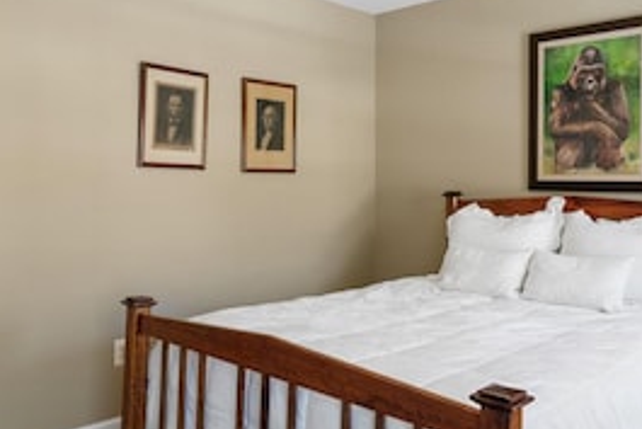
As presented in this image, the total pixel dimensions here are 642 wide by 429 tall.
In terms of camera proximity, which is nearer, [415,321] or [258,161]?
[415,321]

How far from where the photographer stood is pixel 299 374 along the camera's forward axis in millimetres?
1882

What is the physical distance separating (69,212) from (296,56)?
176 centimetres

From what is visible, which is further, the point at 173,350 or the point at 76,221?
the point at 76,221

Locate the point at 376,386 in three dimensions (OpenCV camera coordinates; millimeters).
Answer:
(142, 429, 1684)

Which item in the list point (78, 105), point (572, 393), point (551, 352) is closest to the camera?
point (572, 393)

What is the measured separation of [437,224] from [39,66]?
2552 mm

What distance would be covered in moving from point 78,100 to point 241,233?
1.21 meters

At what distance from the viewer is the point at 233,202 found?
393cm

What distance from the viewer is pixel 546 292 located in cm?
306

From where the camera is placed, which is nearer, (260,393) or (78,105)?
(260,393)

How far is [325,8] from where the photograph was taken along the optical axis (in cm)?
440

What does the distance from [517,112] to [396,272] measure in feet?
4.59

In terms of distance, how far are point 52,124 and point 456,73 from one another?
8.01 feet

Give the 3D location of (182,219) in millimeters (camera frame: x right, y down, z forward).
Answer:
(-749, 23, 3687)

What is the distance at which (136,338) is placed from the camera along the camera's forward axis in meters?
2.55

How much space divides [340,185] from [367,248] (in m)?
0.53

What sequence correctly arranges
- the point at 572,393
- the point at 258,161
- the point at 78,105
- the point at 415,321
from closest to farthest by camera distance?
the point at 572,393 < the point at 415,321 < the point at 78,105 < the point at 258,161

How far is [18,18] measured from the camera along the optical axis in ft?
9.85

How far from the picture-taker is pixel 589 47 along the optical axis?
3.56m

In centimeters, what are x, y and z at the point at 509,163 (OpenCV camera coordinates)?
(114, -31, 397)

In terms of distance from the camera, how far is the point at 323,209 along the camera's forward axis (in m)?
4.46

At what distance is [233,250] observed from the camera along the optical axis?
3937mm
